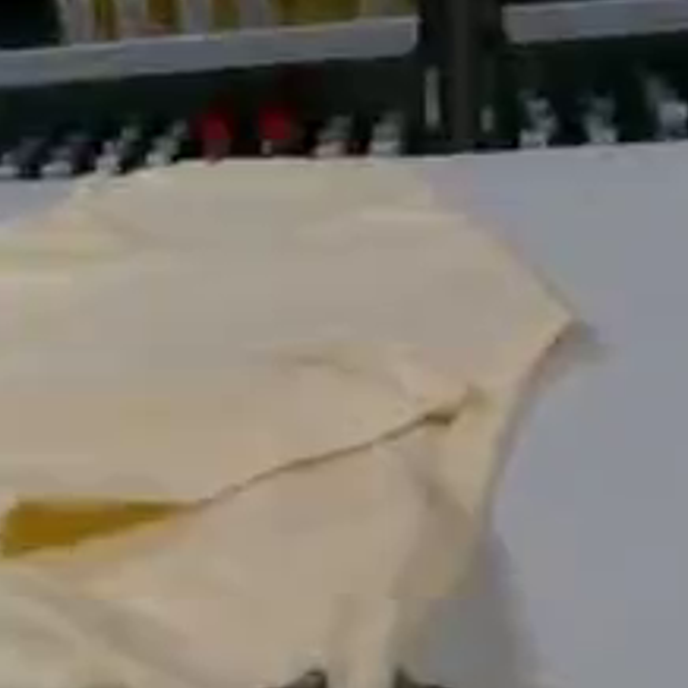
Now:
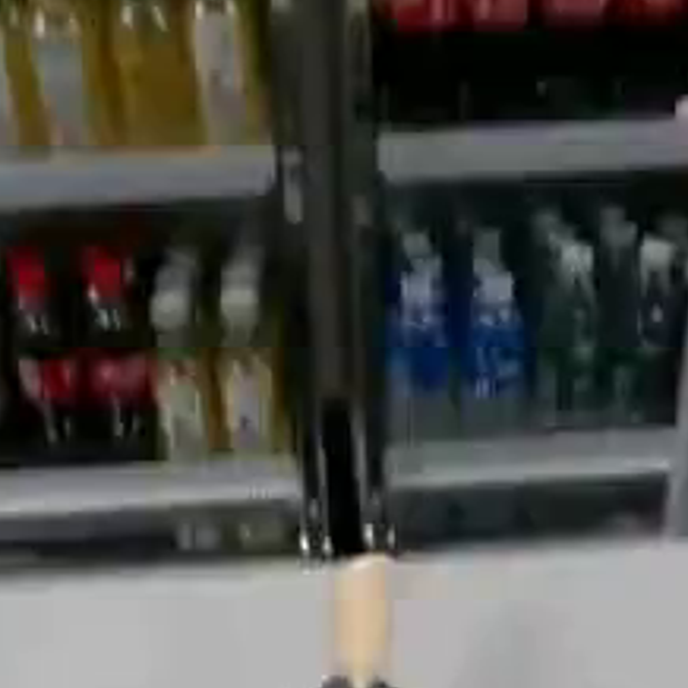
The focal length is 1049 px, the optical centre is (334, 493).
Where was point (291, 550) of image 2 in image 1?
hidden
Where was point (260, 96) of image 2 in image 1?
out of view
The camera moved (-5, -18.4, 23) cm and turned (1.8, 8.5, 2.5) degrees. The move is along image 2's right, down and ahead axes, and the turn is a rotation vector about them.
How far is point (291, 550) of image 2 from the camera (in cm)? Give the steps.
Match in image 1: hidden, so can't triangulate
Estimated depth ≈ 114.6 cm
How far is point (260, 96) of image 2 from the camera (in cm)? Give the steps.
Match in image 1: out of view, so can't triangulate
Estimated depth ≈ 97.2 cm
